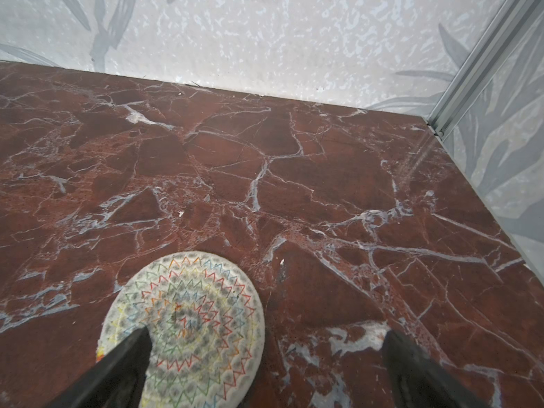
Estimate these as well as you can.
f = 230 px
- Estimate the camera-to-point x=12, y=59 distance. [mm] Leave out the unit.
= 374
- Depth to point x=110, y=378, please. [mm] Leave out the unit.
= 68
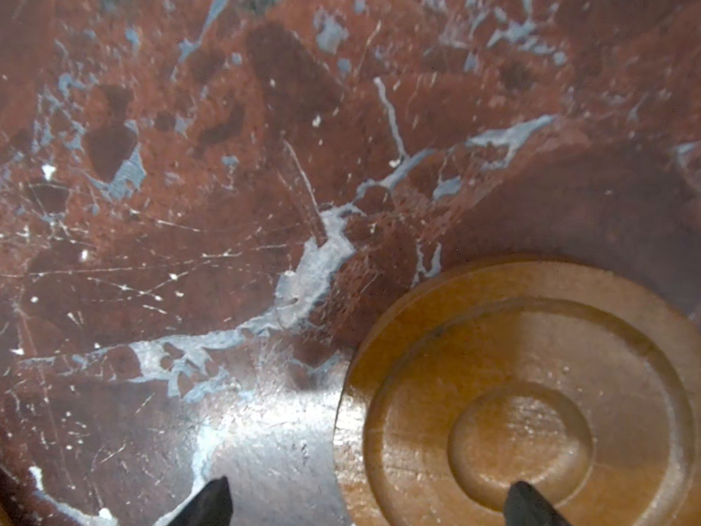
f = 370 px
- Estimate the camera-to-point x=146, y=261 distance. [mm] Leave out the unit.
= 118
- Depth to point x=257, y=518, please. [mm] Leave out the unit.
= 131
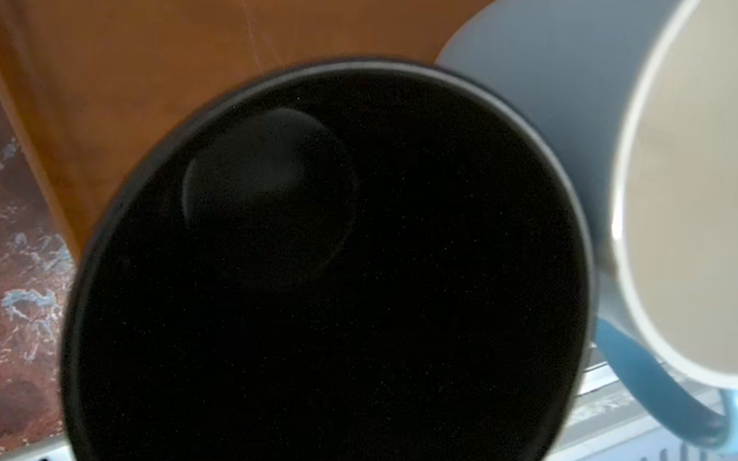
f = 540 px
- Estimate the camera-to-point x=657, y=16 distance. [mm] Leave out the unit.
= 89
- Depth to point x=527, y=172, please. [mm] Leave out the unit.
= 93
